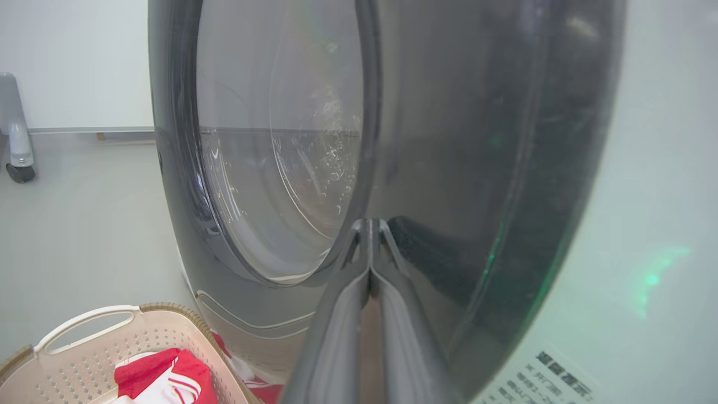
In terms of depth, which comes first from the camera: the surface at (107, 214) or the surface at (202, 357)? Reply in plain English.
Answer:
Should be the surface at (202, 357).
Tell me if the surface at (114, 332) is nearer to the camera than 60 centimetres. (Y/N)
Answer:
Y
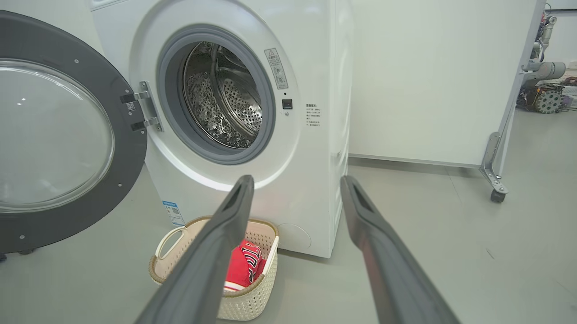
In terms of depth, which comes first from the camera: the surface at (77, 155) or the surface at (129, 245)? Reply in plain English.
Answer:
Should be the surface at (77, 155).
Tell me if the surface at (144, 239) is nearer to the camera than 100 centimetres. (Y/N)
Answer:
Y
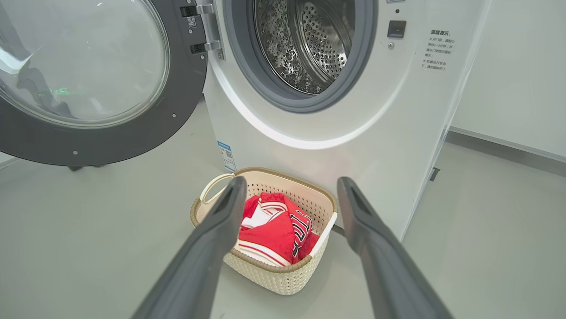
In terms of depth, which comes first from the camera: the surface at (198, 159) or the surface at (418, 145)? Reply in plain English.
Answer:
Should be the surface at (418, 145).
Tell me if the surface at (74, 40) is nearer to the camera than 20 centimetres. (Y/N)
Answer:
N
